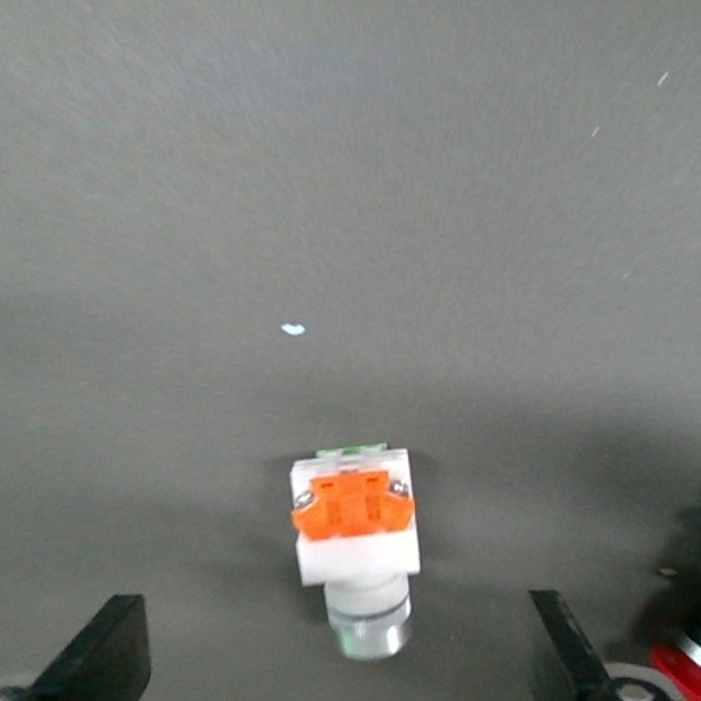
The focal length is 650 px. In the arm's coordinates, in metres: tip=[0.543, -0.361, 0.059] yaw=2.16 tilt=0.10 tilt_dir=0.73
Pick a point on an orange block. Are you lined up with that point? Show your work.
Orange block: pixel (357, 541)
Where the gripper would land: (344, 569)
Error right in the picture ≈ 0.004 m
Error up in the picture ≈ 0.010 m
Picture right, in the arm's axes = (cos(yaw), sin(yaw)) = (cos(2.16), sin(2.16)) = (-0.556, 0.831)
Picture up, in the arm's axes = (-sin(yaw), cos(yaw)) = (-0.831, -0.556)
Move = error right · picture right + error up · picture up = 0.004 · (-0.556, 0.831) + 0.010 · (-0.831, -0.556) = (-0.011, -0.002) m
New position = tip + move = (0.543, -0.361) + (-0.011, -0.002) = (0.532, -0.363) m
Distance to move = √((-0.011)² + (-0.002)²) = 0.011 m
Lined up (within 0.02 m)? 0.011 < 0.02, so yes
